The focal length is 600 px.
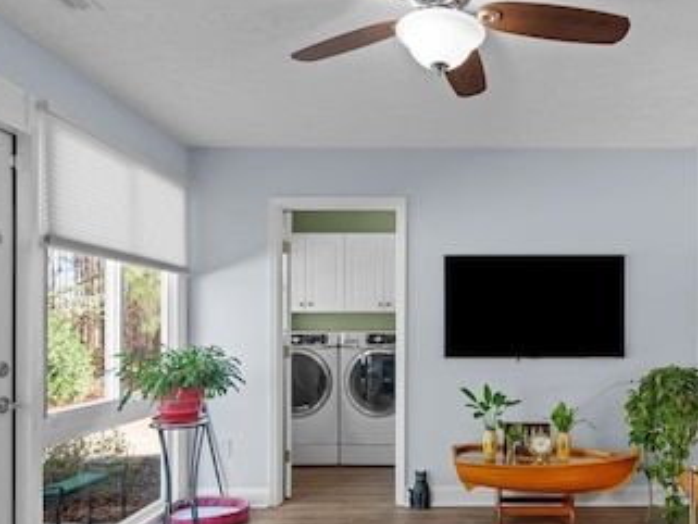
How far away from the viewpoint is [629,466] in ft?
10.9

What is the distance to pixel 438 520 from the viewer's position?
145 inches

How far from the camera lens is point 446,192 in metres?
4.25

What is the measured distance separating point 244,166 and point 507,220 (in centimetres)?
188

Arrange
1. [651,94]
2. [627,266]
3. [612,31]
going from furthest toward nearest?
1. [627,266]
2. [651,94]
3. [612,31]

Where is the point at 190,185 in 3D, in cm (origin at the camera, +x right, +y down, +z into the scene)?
(-105, -50, 453)

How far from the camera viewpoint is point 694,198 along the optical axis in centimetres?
397

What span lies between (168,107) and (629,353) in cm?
332

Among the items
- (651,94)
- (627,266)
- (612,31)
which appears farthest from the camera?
(627,266)

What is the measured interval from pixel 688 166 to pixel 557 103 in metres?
1.40

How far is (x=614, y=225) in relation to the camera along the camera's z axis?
13.2 ft

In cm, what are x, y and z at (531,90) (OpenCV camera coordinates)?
(99, -91, 319)

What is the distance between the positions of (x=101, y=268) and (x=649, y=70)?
3090 mm

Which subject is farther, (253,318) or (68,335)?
(253,318)

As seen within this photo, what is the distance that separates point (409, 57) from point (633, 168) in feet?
6.77

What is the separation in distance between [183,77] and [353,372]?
2850 mm

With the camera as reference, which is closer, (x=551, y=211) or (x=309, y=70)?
(x=309, y=70)

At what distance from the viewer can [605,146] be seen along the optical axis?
405cm

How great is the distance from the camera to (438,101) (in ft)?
11.2

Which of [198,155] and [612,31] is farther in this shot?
[198,155]

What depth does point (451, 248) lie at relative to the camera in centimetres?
421

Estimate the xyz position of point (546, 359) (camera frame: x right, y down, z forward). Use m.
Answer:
(1.41, 0.69, 4.01)

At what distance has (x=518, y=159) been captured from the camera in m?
4.18
